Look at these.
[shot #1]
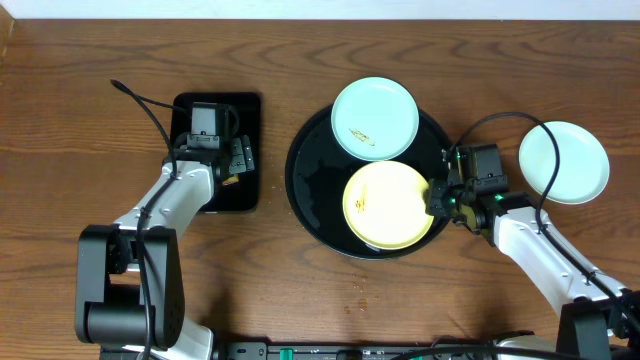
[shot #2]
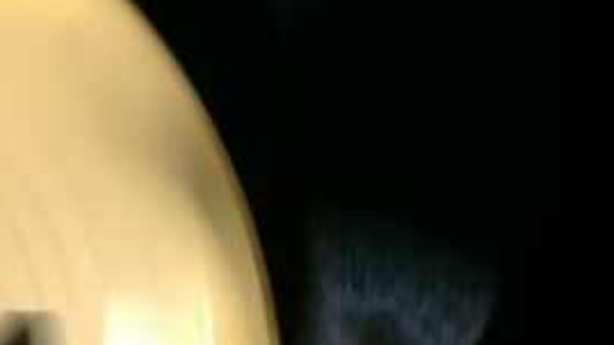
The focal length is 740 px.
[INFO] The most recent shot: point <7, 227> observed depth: 12.7 cm
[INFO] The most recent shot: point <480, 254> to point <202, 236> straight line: 4.6 cm
